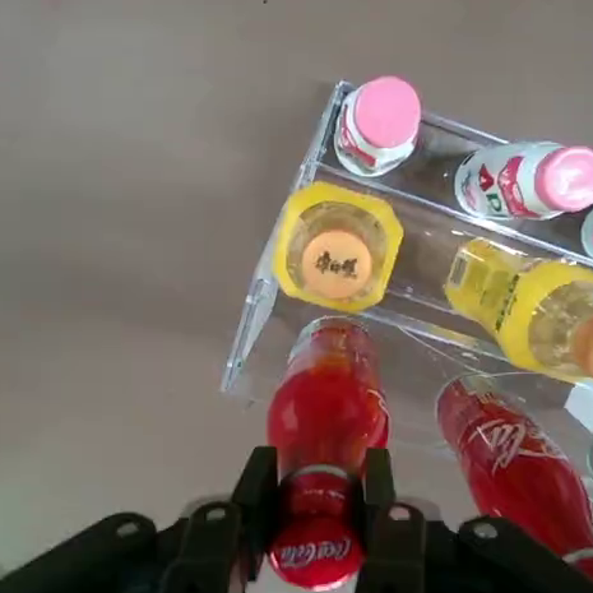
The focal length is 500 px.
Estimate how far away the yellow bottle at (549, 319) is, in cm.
26.1
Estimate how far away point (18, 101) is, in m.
0.470
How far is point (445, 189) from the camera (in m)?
0.489
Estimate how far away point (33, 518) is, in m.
0.574
